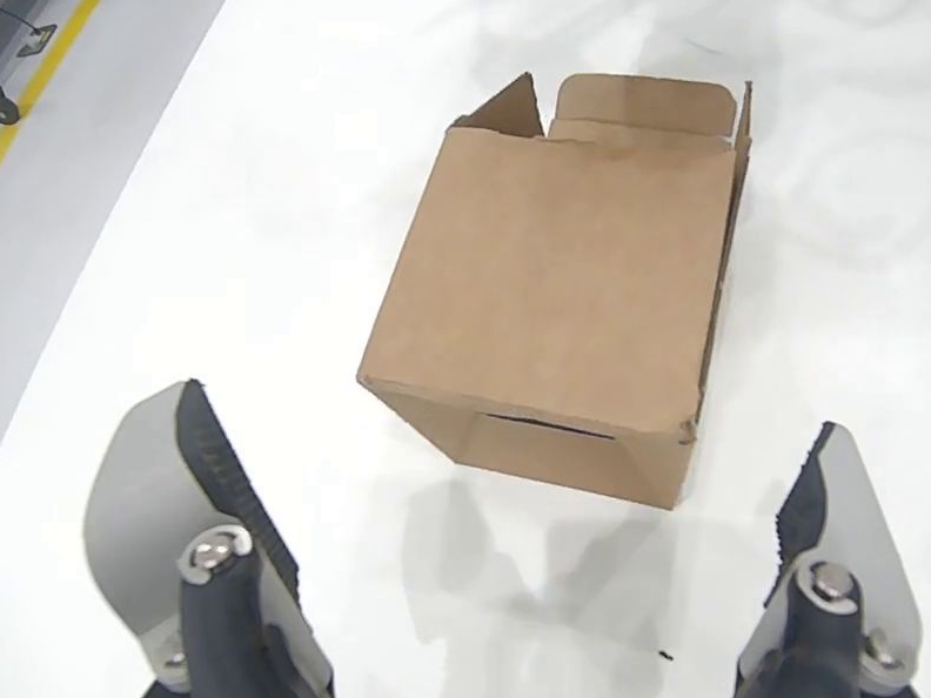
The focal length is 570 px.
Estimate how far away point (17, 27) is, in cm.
166.3
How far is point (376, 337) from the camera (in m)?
0.135
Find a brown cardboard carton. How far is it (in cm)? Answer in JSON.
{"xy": [567, 289], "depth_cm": 12.8}
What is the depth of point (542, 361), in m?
0.122
